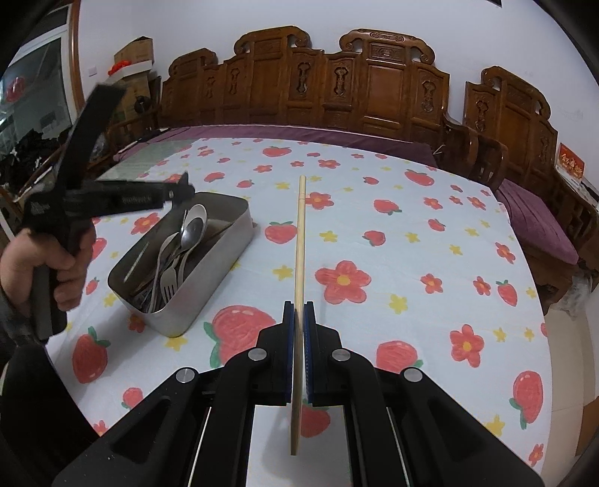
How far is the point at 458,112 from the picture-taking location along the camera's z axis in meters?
0.865

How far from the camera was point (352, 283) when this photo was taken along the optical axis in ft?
0.920

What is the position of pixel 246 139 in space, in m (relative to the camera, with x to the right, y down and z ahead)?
(-0.174, -0.377, 0.693)

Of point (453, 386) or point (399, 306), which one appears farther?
point (399, 306)

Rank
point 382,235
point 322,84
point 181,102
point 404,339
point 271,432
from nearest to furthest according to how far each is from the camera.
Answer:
point 271,432 < point 404,339 < point 382,235 < point 322,84 < point 181,102

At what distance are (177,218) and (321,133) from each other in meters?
0.966

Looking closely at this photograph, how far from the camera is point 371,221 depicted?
1.209 ft

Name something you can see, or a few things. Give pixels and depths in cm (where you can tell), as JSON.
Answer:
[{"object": "wooden chopstick", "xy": [300, 240]}, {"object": "white tablecloth", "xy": [393, 240], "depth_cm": 33.5}]

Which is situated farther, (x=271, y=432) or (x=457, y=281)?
(x=457, y=281)

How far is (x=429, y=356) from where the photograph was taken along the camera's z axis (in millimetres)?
205

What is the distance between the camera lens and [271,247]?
1.078ft

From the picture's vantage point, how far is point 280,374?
0.241 feet

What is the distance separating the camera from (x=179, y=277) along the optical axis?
25.7 cm

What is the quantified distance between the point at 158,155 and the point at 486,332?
3.334ft

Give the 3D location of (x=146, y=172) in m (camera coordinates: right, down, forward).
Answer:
(-0.476, -0.252, 0.581)

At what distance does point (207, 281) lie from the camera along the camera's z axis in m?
0.255

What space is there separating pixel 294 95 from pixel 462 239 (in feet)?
4.058

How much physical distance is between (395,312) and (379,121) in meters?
1.153
